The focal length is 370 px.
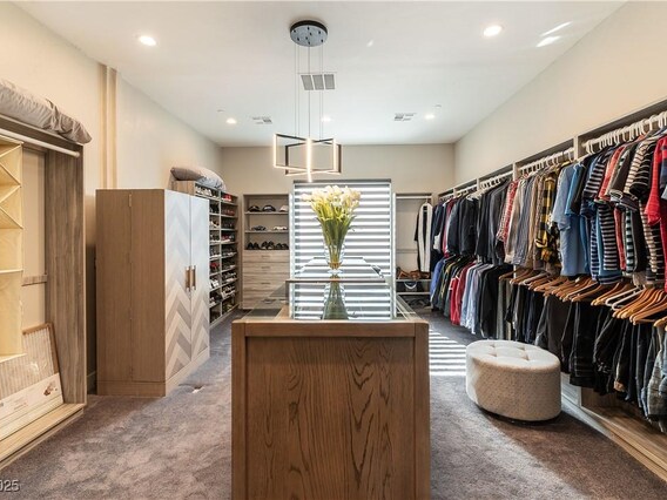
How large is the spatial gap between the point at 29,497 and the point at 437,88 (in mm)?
4503

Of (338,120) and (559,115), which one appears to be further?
(338,120)

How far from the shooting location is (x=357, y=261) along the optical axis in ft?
13.4

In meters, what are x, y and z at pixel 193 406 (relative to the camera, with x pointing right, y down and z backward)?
(-1.10, 1.22, -2.86)

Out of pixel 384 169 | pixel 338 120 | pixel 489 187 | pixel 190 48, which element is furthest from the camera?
pixel 384 169

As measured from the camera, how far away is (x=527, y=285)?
299 cm

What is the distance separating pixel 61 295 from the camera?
2735 millimetres

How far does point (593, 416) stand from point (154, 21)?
4.14 meters

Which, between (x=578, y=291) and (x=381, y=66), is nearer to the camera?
(x=578, y=291)

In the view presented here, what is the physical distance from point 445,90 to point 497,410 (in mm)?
3180

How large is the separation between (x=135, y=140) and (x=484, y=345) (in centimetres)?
386

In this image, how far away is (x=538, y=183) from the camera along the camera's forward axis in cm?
289

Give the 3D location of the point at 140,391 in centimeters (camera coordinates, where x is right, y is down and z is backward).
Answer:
(-162, 118, -306)

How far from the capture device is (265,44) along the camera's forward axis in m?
2.99

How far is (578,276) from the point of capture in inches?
104

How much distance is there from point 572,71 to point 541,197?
120 cm

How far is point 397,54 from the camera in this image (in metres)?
3.19

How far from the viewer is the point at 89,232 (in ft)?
10.6

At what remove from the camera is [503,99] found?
168 inches

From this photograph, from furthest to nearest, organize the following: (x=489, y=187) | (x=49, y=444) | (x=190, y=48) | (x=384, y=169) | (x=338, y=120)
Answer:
(x=384, y=169) → (x=338, y=120) → (x=489, y=187) → (x=190, y=48) → (x=49, y=444)

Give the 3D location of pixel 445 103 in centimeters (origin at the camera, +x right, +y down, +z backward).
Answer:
(134, -175, -442)

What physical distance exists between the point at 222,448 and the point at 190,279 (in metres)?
1.68
